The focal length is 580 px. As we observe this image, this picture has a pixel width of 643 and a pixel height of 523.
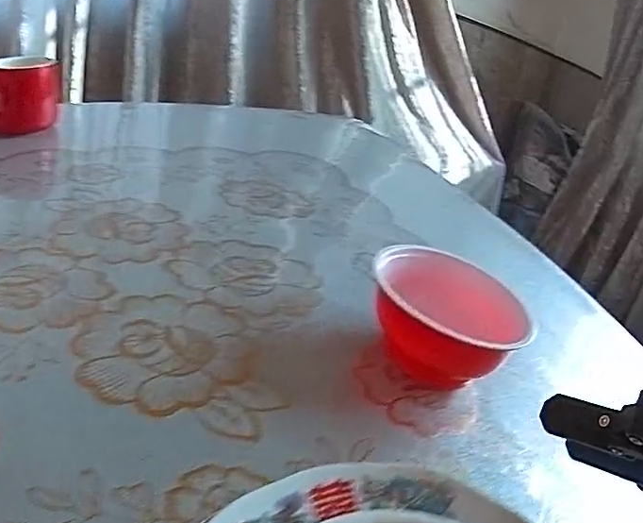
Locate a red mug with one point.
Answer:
(17, 93)

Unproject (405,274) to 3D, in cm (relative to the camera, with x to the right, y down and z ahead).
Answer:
(5.9, 0.7, 40.7)

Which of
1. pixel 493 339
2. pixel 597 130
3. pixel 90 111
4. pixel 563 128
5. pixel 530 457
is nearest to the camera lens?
pixel 530 457

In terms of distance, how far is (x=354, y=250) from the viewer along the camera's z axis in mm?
507

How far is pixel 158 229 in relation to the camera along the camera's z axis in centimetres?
45.5

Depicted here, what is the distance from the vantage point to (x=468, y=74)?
1.987 meters

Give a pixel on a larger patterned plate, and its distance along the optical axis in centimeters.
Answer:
(366, 497), 21.9 centimeters

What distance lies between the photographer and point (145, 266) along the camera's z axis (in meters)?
0.401

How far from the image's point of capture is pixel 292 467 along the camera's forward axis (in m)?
0.272

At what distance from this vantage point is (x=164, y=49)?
1.740 meters

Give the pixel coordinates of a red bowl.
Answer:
(451, 323)

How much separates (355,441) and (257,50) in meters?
1.652

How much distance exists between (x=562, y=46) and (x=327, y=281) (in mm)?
2755

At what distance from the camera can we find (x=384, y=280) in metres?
0.357

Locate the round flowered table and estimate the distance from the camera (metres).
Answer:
(8,342), 0.296 metres

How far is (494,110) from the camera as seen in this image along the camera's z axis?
2676 mm

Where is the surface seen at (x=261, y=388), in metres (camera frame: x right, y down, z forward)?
(-0.033, 0.071, 0.317)

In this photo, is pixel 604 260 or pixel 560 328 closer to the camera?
pixel 560 328

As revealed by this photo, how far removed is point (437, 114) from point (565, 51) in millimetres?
1190

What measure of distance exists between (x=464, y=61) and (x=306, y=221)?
167.7cm

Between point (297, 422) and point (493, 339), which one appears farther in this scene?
point (493, 339)
